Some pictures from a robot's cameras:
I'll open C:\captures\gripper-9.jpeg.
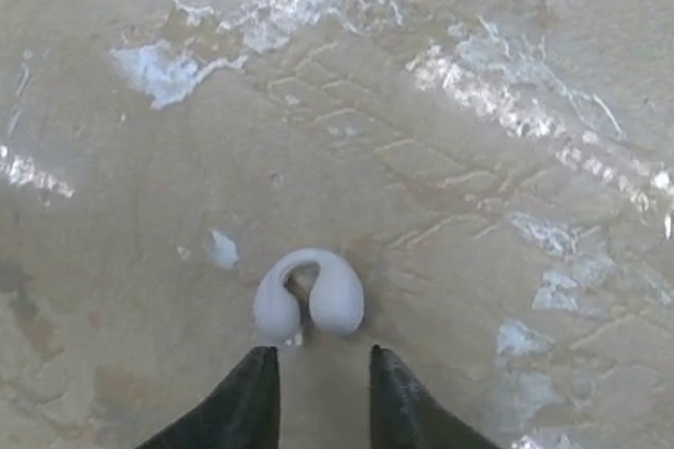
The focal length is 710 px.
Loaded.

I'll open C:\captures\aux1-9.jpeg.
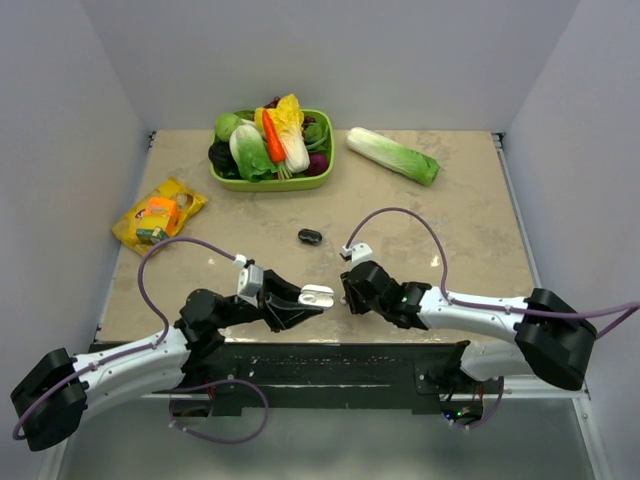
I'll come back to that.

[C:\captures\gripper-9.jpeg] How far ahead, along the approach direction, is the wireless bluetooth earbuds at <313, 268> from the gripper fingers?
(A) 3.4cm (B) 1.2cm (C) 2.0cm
A
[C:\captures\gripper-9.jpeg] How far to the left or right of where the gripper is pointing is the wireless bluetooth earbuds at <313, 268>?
left 0.3cm
